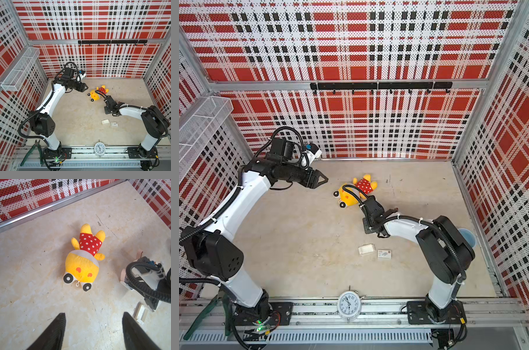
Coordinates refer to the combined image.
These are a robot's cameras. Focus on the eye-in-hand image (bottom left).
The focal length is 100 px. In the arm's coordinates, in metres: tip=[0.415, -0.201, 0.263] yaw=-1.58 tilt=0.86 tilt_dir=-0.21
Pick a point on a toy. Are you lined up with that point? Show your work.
Toy: at (83, 261)
Going straight down, the gripper lands at: (76, 308)
Offset right in the image ≈ 0.010 m
Offset up in the image ≈ 0.125 m
Image right, in the arm's axes = (cos(yaw), sin(yaw)) = (cos(-1.58), sin(-1.58)) = (-0.009, -1.000)
Image up, in the arm's axes = (-sin(yaw), cos(yaw)) = (1.000, -0.009)
Move = offset right × image right + offset up × image up = 0.010 × (-0.009, -1.000) + 0.125 × (1.000, -0.009) = (0.125, -0.011) m
New position = tip + move = (0.415, -0.201) + (0.125, -0.011) = (0.540, -0.212) m
Distance to move = √(0.125² + (-0.011)²) = 0.125 m
Lined up (within 0.02 m)? 0.125 ≥ 0.02, so no
